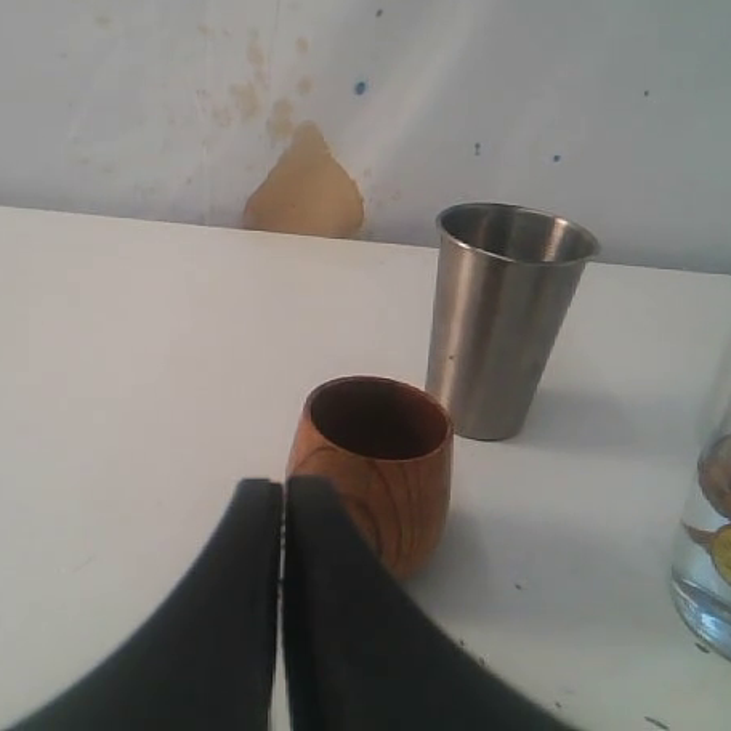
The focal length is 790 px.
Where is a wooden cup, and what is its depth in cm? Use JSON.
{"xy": [375, 468], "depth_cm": 31.8}
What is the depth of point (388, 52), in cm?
68.4
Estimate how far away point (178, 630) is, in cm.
7.5
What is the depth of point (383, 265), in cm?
70.6
